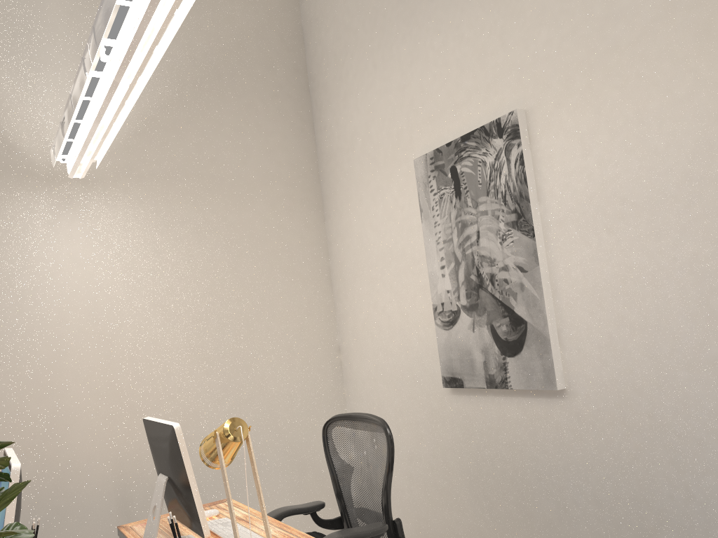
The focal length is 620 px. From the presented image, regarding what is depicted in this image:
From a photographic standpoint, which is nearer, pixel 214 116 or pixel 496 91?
pixel 496 91

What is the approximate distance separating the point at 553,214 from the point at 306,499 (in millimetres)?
2348

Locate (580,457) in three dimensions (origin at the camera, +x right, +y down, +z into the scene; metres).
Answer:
(0.89, 0.72, 2.50)

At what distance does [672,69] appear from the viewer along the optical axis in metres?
2.09

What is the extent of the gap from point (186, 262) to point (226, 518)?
155 centimetres

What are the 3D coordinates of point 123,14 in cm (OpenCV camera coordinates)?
(-69, -77, 181)

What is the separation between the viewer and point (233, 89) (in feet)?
12.9

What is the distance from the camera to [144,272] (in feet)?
11.5

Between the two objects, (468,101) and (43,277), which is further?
(43,277)

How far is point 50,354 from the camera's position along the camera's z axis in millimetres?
3198

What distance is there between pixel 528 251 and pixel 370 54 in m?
1.67

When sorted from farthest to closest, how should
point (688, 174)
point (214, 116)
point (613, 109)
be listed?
point (214, 116)
point (613, 109)
point (688, 174)

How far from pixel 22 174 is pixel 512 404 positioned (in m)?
2.73

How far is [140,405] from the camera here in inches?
134

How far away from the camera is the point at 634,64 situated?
2209 millimetres

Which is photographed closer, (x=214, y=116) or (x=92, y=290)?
(x=92, y=290)

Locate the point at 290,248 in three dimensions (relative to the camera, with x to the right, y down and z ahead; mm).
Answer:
(-440, -195, 4002)

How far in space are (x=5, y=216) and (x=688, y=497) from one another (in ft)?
10.8

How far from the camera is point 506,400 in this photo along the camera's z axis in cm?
283

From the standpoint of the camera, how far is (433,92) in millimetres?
3144

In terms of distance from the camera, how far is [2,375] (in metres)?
3.07

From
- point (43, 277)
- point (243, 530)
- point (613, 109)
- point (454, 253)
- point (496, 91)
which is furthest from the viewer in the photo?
point (43, 277)

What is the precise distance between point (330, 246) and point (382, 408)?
3.68 ft
